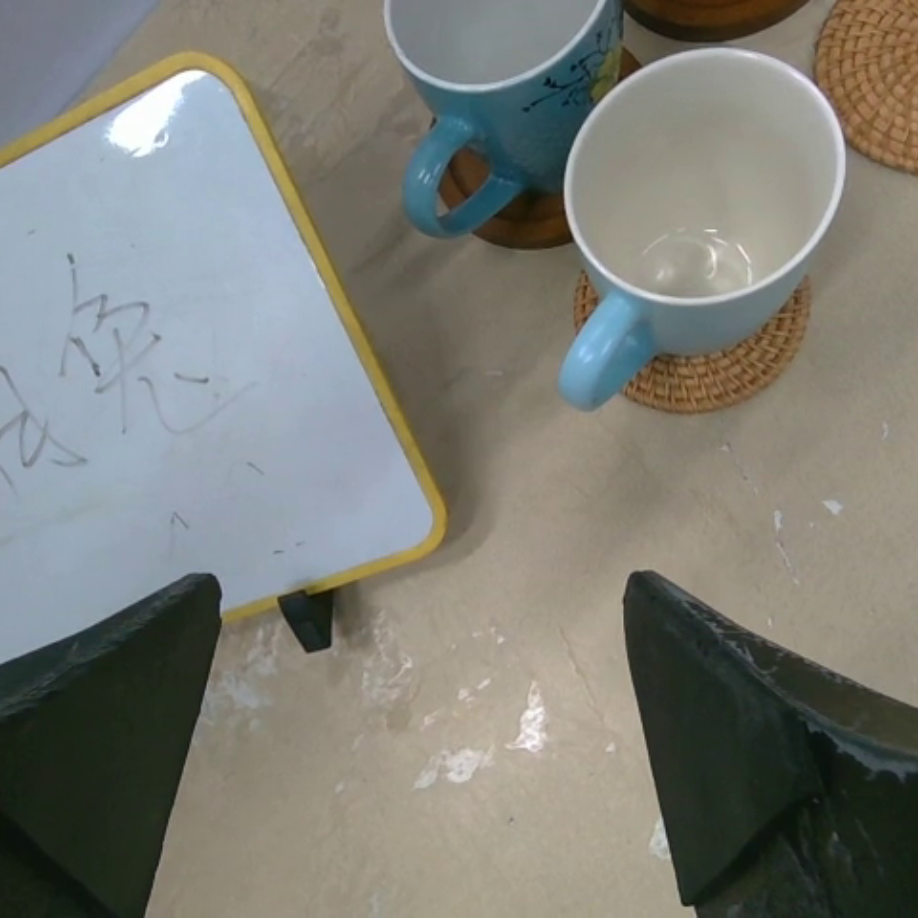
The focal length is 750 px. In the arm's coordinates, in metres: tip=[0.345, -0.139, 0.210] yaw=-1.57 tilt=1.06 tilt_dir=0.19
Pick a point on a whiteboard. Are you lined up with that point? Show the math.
Whiteboard: at (113, 391)
Spot straight below the gripper: (576, 604)
Error right in the image ~ -0.173 m
Error up in the image ~ 0.084 m
Image right, in the arm's axes = (cos(yaw), sin(yaw)) = (cos(-1.57), sin(-1.57)) = (0.001, -1.000)
Image up, in the arm's axes = (-sin(yaw), cos(yaw)) = (1.000, 0.001)
Move = error right * image right + error up * image up = -0.173 * (0.001, -1.000) + 0.084 * (1.000, 0.001) = (0.084, 0.173) m
Target = tip + move = (0.345, -0.139) + (0.084, 0.173) = (0.429, 0.034) m
Distance to move = sqrt(0.084**2 + 0.173**2) = 0.192 m
Lined up (within 0.02 m)? 0.192 >= 0.02, so no
